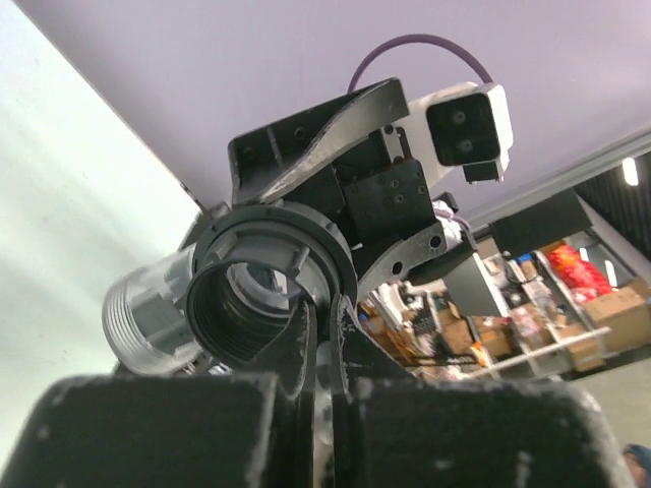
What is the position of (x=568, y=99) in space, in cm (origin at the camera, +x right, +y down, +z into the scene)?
(43.2, -26.8, 71.2)

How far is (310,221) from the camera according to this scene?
0.504 ft

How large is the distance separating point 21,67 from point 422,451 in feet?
2.293

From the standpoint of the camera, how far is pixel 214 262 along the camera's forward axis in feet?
0.463

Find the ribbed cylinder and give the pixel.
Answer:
[145,318]

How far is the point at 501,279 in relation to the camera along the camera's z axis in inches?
161.72

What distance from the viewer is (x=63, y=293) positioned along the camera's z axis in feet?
1.449

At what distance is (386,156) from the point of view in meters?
0.245

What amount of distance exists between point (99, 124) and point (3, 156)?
0.188 metres

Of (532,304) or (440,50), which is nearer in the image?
(440,50)

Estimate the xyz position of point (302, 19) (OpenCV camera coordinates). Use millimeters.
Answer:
(-43, -367, 636)

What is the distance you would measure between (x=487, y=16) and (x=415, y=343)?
337.1 cm

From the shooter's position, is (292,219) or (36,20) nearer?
(292,219)

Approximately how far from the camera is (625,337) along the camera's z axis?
11.783 feet

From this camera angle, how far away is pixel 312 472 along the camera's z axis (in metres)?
0.069

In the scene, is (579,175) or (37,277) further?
(579,175)

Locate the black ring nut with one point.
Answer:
[323, 266]

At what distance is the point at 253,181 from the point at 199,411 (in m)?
0.159

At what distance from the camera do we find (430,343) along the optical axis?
398.9 cm
